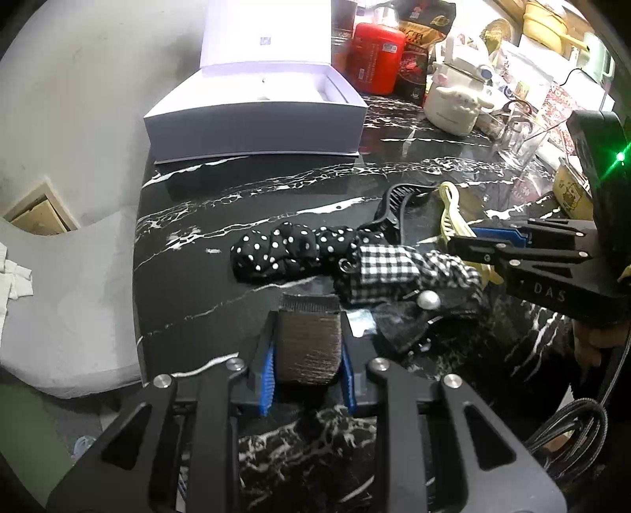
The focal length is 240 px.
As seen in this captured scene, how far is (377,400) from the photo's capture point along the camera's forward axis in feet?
0.21

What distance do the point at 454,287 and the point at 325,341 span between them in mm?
86

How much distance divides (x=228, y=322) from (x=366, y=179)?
172 mm

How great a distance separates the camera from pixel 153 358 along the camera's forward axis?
112 millimetres

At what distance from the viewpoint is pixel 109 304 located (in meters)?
0.39

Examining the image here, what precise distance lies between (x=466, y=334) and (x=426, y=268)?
0.06m

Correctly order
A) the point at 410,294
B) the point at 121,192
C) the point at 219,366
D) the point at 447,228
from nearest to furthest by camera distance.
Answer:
the point at 219,366 < the point at 410,294 < the point at 447,228 < the point at 121,192

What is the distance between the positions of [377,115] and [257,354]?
37.1 centimetres

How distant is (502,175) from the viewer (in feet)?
0.91

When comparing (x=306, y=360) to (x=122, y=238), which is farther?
(x=122, y=238)

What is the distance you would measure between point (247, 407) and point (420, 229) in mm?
180

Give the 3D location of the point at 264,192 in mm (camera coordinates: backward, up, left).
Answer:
(-195, 50, 36)

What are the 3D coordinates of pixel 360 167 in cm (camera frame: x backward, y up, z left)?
(-22.8, 8.5, -5.3)

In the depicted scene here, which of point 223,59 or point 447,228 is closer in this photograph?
point 447,228

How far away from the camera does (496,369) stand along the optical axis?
117mm

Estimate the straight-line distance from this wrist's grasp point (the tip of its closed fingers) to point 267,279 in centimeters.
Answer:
3.6

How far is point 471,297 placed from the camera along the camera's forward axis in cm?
11.9

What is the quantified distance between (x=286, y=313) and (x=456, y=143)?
15.11 inches

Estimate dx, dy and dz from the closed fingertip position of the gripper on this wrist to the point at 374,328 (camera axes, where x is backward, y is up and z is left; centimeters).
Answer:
(-0.4, -1.0, -4.0)

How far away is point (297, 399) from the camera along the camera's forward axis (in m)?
0.11

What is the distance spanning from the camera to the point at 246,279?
14.8 cm

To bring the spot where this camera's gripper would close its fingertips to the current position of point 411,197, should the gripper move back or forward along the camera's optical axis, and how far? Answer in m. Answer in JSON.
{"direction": "forward", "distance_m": 0.058}

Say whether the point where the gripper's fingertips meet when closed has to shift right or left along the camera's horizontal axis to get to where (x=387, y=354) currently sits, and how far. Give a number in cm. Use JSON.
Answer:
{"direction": "right", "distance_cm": 4.7}

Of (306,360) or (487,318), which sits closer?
(306,360)

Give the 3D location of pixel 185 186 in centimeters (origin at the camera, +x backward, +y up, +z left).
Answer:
(-19.6, 6.0, 11.1)

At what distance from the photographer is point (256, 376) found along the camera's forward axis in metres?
0.07

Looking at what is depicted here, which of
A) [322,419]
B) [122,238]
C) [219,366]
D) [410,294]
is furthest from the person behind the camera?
[122,238]
